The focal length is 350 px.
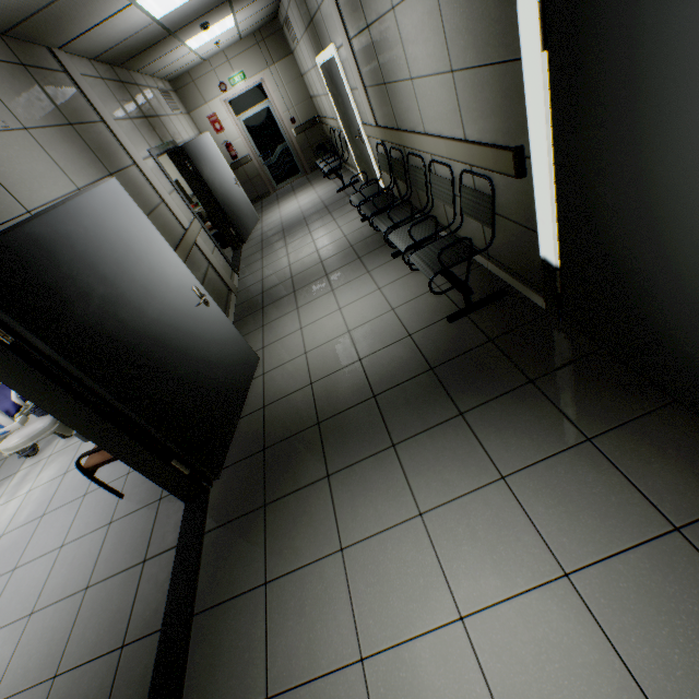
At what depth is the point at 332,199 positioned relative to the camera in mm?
7375

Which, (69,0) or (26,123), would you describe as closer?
(26,123)

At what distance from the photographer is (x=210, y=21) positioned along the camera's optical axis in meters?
5.71

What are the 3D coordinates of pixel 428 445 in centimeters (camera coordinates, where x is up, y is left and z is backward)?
(-62, -51, -227)

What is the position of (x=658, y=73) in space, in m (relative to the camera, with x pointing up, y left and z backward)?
(0.94, -1.05, -1.19)

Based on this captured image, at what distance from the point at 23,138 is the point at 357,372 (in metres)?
3.16

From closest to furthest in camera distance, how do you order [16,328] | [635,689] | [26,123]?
[635,689], [16,328], [26,123]

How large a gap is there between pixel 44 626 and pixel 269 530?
183 centimetres

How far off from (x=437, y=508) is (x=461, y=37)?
2.82 m

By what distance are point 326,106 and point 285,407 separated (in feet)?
24.5

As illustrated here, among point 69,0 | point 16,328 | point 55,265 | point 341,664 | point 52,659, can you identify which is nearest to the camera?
point 341,664

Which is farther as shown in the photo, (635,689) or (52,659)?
(52,659)

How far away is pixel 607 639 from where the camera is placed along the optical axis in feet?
4.42

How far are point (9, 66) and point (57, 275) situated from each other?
2.38m

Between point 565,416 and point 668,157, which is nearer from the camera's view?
point 668,157

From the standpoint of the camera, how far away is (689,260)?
1.39m

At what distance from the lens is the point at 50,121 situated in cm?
309

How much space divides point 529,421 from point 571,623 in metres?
0.98

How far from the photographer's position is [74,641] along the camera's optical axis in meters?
2.30

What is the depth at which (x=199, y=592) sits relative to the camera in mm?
2186

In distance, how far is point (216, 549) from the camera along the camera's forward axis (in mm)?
2357

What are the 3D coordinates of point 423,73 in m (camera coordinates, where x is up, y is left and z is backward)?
(2.22, -0.59, -2.82)

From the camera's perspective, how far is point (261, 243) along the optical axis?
7.21 meters
